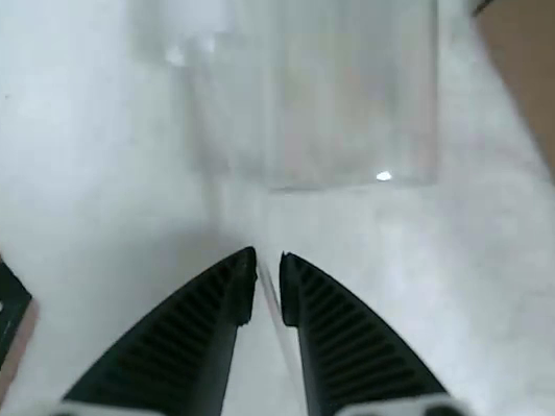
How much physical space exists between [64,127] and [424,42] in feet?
0.378

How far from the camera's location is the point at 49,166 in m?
0.151

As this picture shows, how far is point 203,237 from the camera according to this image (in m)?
0.151

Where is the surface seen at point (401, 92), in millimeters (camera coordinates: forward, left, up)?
(148, -39, 36)

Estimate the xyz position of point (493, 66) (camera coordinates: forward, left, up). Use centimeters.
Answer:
(14.7, -6.8, 4.4)

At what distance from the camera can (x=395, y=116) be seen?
0.148 meters

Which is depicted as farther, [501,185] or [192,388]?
[501,185]

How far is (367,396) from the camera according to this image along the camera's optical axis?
0.281 ft

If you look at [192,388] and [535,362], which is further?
[535,362]

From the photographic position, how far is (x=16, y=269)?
0.151 m

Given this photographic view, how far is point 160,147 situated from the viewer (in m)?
0.150

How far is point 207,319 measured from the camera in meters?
0.108

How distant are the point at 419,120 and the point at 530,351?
3.28 inches

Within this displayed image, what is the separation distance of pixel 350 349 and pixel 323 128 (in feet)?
0.245

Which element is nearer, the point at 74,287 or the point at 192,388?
the point at 192,388

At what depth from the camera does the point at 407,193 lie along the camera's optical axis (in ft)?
0.489

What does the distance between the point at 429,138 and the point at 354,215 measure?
34 mm

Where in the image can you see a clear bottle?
[306,80]
